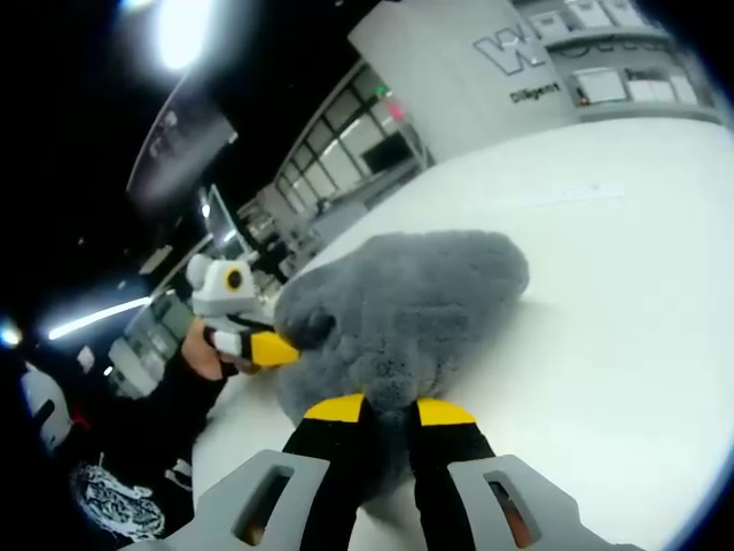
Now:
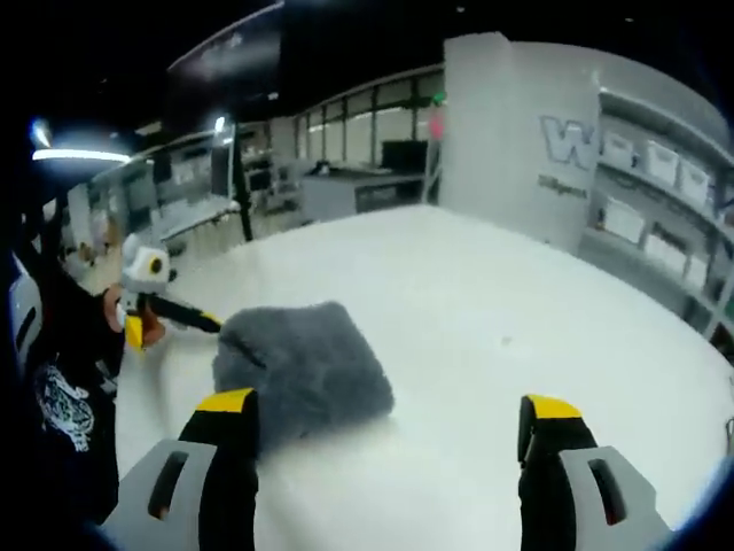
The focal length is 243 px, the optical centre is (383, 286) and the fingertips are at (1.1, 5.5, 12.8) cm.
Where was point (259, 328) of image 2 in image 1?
[331, 291]
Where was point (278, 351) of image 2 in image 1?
[363, 300]
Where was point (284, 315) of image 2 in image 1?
[347, 261]
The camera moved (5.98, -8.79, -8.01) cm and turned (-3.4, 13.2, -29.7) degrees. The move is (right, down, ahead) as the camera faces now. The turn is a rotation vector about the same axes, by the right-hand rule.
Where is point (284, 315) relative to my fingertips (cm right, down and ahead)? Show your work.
In image 1: (347, 261)
Lens distortion: small
Corrected for the turn = (347, 261) rotated by (3.4, -13.2, 29.7) degrees = (311, 215)
Shift in y = 215 − 315 = -100 px
Pixels from centre = 215 − 286 = -71 px
Depth = (focal length × move down − pixels from centre × move ahead) ÷ shift = (243 × (-8.79) − (-71) × (-8.01)) ÷ (-100) = (-2135.97 − 568.71) ÷ (-100) = -2704.68 ÷ (-100) = 27.0 cm
Right of the camera ≈ -11.7 cm
Down from the camera ≈ 3.4 cm
Offset = (right, down, depth) − fingertips = (-11.7, 3.4, 27.0) − (1.1, 5.5, 12.8) = (-12.8, -2.1, 14.2) cm
Would closing now pinch that exact spot? no
